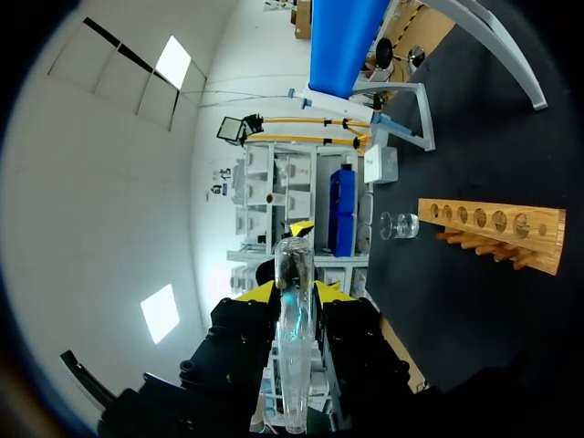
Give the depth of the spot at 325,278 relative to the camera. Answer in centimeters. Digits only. 194.9
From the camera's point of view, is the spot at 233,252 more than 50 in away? Yes
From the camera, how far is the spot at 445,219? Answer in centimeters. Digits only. 19.6
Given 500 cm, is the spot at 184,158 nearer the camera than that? Yes
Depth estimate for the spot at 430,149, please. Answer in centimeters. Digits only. 31.3
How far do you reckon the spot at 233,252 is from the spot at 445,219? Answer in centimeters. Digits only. 194.7
